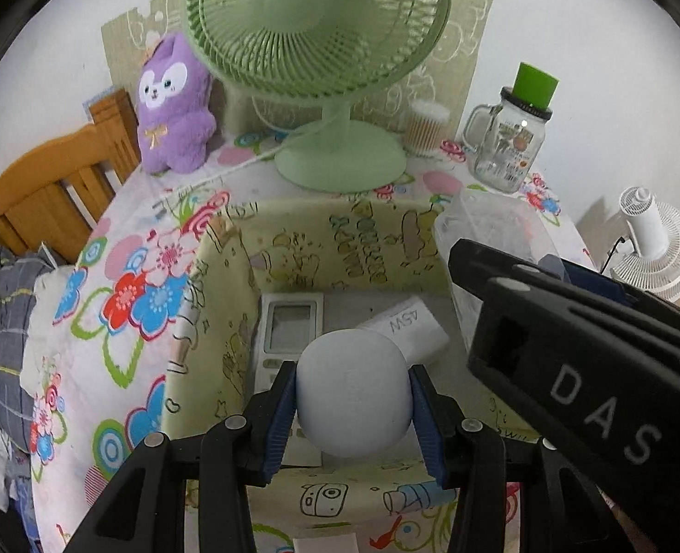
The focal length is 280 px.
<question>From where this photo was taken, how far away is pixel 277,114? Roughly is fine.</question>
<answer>about 40 centimetres</answer>
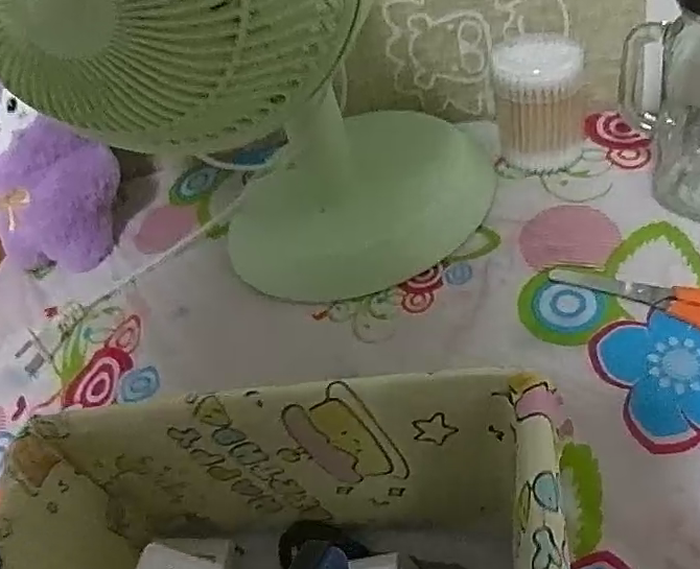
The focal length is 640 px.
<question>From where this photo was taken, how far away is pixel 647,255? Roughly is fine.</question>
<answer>about 32 centimetres</answer>
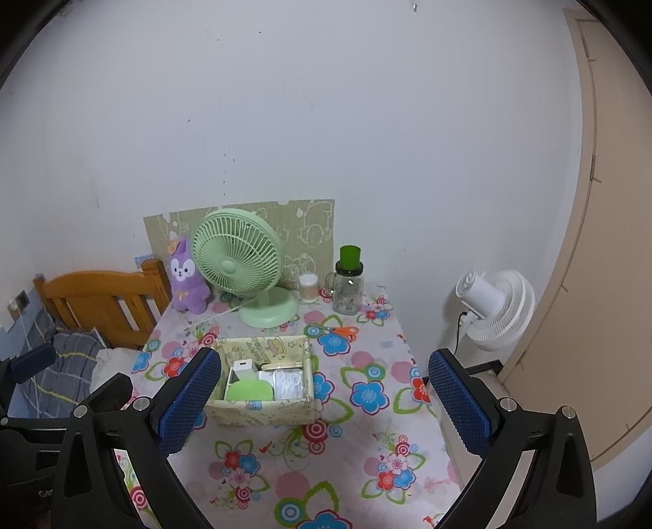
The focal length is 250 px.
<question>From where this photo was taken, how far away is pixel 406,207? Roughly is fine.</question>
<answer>about 69 centimetres</answer>
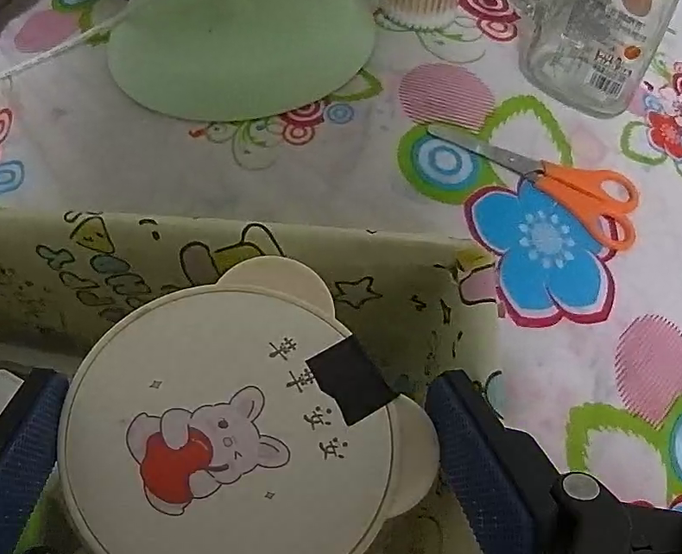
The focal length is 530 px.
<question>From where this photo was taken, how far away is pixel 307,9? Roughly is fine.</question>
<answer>about 30 centimetres</answer>
